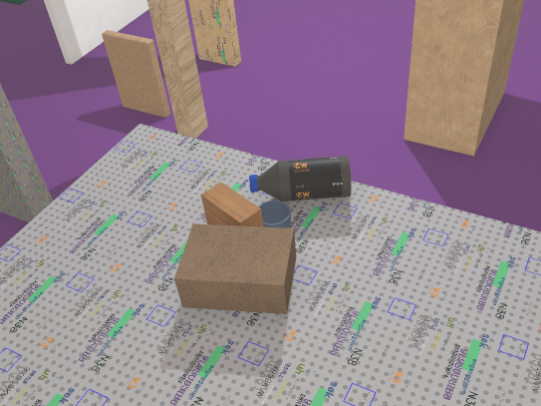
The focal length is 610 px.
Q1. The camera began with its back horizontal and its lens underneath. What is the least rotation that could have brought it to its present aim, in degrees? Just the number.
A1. 48

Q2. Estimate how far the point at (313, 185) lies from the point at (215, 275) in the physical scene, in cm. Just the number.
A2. 25.3

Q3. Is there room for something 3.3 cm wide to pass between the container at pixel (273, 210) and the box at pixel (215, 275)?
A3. yes

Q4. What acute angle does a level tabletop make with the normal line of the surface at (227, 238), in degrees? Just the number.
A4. 90

